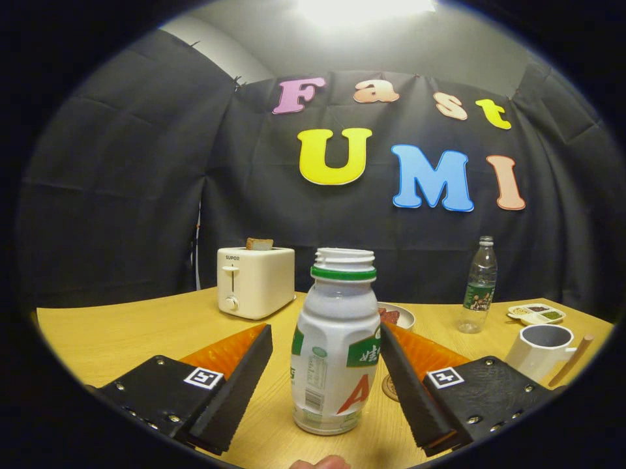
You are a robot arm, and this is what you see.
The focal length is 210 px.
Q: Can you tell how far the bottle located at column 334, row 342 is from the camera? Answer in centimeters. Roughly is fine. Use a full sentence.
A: In camera coordinates, the bottle located at column 334, row 342 has a depth of 10 cm.
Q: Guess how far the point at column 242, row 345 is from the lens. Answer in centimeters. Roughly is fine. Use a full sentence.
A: From where the picture was taken, the point at column 242, row 345 is about 11 cm away.
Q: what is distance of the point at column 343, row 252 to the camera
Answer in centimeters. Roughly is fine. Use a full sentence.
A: From the lens, the point at column 343, row 252 is about 11 cm away.
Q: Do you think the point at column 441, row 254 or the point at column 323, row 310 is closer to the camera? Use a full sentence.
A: Measured from the camera, the closer of the point at column 441, row 254 and the point at column 323, row 310 is the point at column 323, row 310.
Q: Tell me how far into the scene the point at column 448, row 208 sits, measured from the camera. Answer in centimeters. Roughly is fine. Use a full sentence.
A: In camera coordinates, the point at column 448, row 208 has a depth of 69 cm.
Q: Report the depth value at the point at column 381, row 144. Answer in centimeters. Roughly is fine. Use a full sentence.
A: Looking through the camera, the point at column 381, row 144 is about 79 cm away.
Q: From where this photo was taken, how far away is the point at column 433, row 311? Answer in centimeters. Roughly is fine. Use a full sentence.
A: The estimated depth of the point at column 433, row 311 from the camera is 48 cm.
